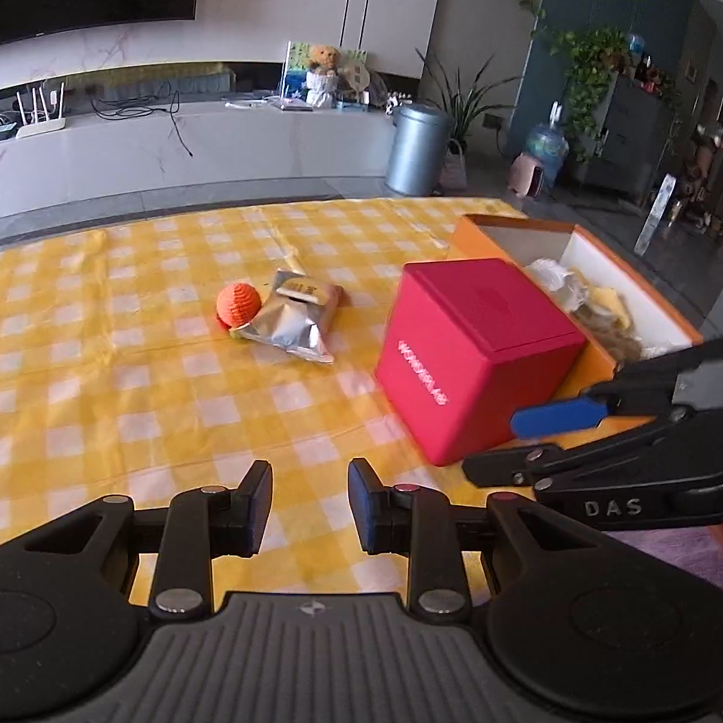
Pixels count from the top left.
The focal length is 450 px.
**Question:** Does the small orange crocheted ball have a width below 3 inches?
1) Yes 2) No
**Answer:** 1

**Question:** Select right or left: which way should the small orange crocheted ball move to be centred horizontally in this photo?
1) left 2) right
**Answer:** 2

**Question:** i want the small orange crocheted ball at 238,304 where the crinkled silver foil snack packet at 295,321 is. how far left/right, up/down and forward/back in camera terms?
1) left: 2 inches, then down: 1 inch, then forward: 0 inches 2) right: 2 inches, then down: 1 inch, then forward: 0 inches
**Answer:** 2

